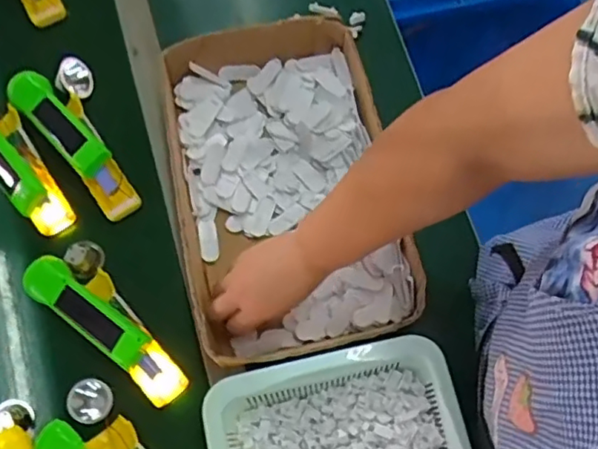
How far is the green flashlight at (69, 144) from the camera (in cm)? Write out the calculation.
Opposite edges: (19, 72), (137, 210)
True size ≈ 22.0 cm
Apparent size = √((137 - 19)² + (210 - 72)²) = 182 px
Focal length ≈ 580 px
Distance = focal length · true size / apparent size = 580 · 22.0 / 182 = 70.1 cm
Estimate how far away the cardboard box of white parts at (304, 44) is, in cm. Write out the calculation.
Opposite edges: (248, 25), (322, 351)
True size ≈ 39.1 cm
Apparent size = √((322 - 248)² + (351 - 25)²) = 334 px
Distance = focal length · true size / apparent size = 580 · 39.1 / 334 = 67.9 cm
